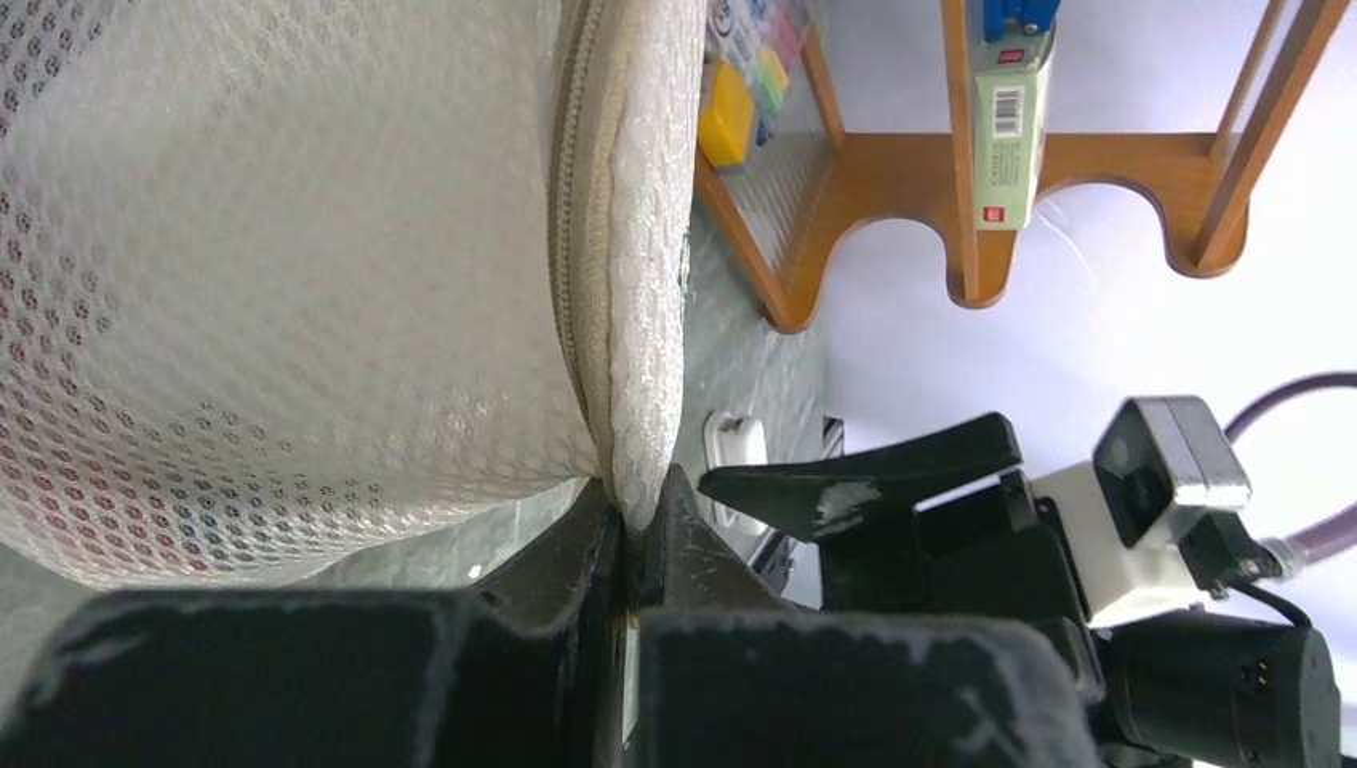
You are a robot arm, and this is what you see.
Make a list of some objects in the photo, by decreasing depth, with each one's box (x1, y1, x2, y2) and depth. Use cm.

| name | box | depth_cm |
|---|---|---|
| brown wooden shelf | [696, 0, 1347, 333] | 44.7 |
| yellow box | [698, 59, 755, 168] | 37.4 |
| green cardboard box | [971, 24, 1055, 230] | 36.1 |

